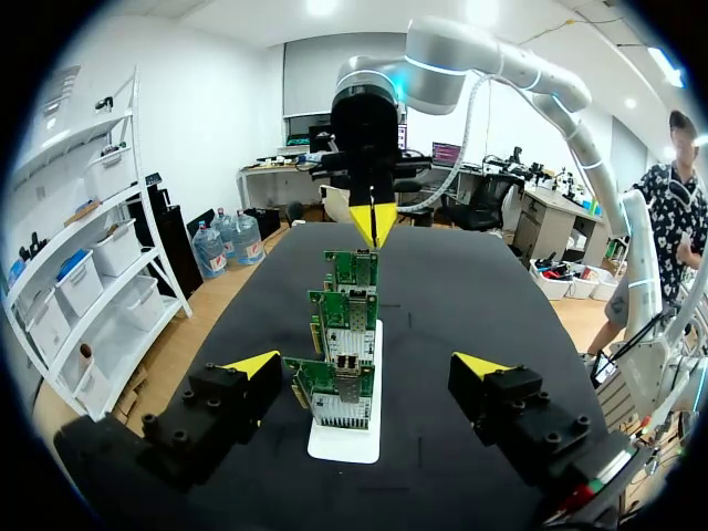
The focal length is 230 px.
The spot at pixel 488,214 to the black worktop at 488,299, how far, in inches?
67.1
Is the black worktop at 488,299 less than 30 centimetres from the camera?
No
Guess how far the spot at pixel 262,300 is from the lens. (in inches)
16.7
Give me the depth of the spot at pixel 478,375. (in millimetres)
76
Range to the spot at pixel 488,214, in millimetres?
1804
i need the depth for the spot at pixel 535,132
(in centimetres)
201.7
